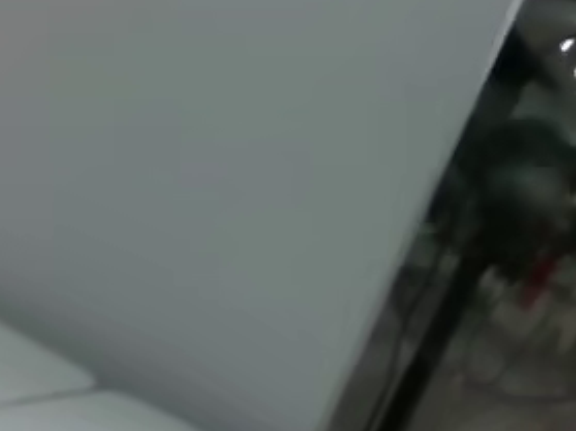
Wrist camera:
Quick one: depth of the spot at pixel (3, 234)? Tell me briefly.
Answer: 0.926m or so.
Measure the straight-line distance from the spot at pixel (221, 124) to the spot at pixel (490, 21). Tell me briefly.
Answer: Roughly 0.191m in a straight line.
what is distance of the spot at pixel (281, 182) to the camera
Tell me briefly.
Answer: Roughly 0.874m.
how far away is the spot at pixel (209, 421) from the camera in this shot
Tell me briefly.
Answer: Approximately 0.878m.
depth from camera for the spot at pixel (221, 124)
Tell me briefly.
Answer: 0.885m.
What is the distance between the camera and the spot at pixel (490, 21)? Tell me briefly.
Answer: Estimated at 0.845m.
